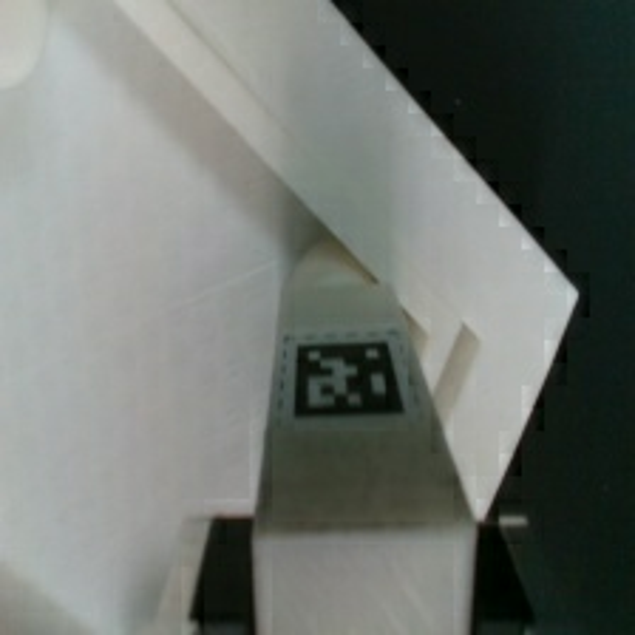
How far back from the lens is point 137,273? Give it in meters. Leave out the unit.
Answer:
0.146
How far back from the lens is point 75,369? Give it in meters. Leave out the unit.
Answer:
0.151
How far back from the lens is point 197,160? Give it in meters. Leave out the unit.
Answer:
0.140
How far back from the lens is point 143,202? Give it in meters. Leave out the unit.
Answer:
0.142
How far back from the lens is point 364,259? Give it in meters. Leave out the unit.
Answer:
0.121
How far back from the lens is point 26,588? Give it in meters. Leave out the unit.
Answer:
0.164
